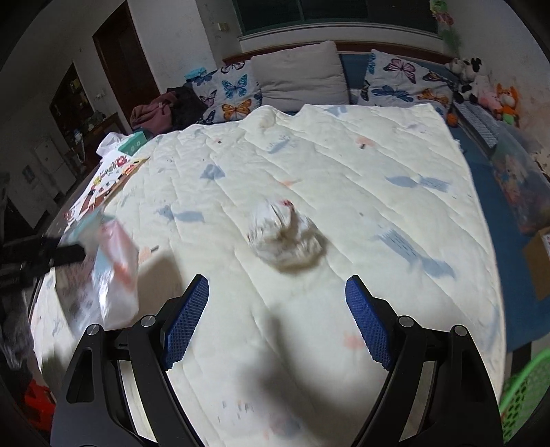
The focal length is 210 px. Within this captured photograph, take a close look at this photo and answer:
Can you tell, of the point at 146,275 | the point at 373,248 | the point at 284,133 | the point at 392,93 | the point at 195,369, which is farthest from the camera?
the point at 392,93

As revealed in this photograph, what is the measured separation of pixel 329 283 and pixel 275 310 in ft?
0.165

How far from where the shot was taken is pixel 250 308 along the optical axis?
0.166 meters

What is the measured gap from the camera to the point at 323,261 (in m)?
0.182

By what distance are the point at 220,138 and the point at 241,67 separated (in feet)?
4.052

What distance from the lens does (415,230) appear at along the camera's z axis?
17.7 cm

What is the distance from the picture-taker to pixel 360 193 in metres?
0.224

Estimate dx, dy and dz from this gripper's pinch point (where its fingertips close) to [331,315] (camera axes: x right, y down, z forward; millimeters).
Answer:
(42, 35, 20)

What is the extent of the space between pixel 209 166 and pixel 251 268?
0.703 feet

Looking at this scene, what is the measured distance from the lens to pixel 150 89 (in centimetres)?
167.2

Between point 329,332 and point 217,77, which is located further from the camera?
point 217,77

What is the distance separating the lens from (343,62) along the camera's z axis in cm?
103.4

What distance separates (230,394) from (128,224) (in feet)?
0.993

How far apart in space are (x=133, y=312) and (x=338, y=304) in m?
0.162

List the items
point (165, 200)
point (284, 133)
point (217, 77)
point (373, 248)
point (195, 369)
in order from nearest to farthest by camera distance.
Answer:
point (195, 369)
point (373, 248)
point (165, 200)
point (284, 133)
point (217, 77)

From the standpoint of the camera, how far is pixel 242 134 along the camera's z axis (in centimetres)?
38.2

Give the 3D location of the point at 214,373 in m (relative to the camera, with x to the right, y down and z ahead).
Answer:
(-0.049, 0.121, 0.132)

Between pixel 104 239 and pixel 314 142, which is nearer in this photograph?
pixel 104 239

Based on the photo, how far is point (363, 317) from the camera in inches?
3.34

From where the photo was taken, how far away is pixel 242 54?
150.9cm

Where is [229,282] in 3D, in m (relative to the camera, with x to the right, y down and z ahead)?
(-0.044, 0.055, 0.187)

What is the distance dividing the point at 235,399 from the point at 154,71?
246.6 cm

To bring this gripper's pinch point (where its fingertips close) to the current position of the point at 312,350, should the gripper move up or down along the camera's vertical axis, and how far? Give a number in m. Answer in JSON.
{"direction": "down", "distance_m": 0.058}

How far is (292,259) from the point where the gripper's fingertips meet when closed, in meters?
0.037

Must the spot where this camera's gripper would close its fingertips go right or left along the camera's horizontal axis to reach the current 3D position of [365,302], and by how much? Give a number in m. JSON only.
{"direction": "right", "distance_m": 0.039}

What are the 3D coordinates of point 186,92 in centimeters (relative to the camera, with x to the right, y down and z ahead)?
(-74.5, -106.8, 138.9)

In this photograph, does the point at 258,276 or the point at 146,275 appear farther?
the point at 146,275
